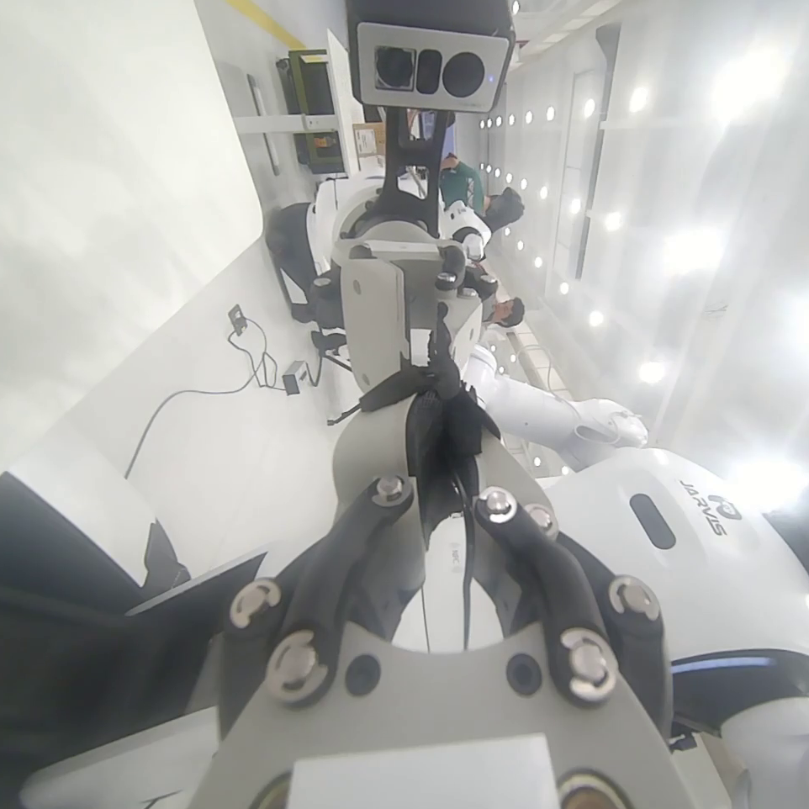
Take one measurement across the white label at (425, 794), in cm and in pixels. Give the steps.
Real size ≈ 3.3 cm
Edge pixels: (288, 794), (557, 794)
Size in pixels = 557 - 288 = 269 px
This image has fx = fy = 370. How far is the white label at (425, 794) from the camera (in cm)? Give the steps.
Depth = focal length * real size / size in pixels = 370 * 3.3 / 269 = 4.5 cm
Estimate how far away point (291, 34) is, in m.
2.777
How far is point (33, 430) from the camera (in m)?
0.233
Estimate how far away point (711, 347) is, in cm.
421.7
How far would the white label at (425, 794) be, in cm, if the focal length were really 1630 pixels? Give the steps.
Depth = focal length * real size / size in pixels = 1630 * 3.3 / 269 = 20.0 cm
